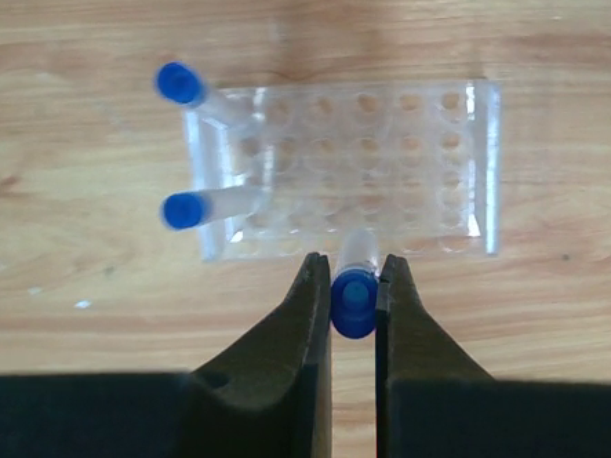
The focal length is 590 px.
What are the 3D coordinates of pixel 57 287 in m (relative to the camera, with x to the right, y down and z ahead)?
(-0.129, 0.030, 0.335)

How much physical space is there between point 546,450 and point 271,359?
2.27 inches

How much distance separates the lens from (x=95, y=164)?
309 mm

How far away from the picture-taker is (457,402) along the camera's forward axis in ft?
0.11

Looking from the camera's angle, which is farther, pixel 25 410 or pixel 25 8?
pixel 25 8

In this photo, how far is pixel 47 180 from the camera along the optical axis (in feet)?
1.04

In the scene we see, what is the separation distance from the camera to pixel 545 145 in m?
0.27

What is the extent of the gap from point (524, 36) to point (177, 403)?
261 mm

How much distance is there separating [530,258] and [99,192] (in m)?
0.22

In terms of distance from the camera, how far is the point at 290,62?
27.6cm

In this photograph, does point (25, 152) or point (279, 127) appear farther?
point (25, 152)

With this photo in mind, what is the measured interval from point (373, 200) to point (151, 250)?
0.387ft

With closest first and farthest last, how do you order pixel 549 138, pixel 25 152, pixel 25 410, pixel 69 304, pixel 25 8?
pixel 25 410 → pixel 549 138 → pixel 25 8 → pixel 25 152 → pixel 69 304

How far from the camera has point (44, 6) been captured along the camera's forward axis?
287 millimetres

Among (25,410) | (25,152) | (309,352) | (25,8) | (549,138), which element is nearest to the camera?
(25,410)

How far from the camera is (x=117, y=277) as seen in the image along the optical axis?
32.7 centimetres

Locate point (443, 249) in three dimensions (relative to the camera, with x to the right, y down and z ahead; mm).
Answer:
(70, 10, 293)

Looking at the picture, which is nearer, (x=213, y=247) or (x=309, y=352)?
(x=309, y=352)

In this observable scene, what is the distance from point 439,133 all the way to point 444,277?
75 mm

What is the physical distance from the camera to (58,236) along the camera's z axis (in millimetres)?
325

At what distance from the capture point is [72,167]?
31.1cm

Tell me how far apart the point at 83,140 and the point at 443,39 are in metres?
0.18

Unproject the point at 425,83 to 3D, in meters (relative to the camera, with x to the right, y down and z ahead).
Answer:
(0.056, -0.068, 0.268)
